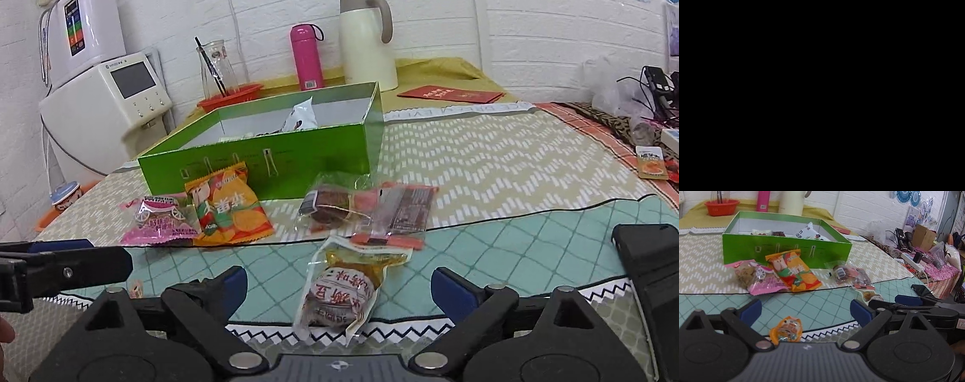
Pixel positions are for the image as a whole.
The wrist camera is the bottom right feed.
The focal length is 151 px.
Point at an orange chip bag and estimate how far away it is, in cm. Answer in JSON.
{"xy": [794, 271], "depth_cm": 27.9}
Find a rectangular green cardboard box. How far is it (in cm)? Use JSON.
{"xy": [783, 249], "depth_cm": 29.5}
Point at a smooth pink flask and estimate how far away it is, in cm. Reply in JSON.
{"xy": [764, 193], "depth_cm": 68.7}
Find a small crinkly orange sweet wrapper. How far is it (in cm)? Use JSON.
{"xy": [786, 331], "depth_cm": 16.9}
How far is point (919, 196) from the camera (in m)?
1.15
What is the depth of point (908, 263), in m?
0.80
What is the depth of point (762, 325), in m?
0.18
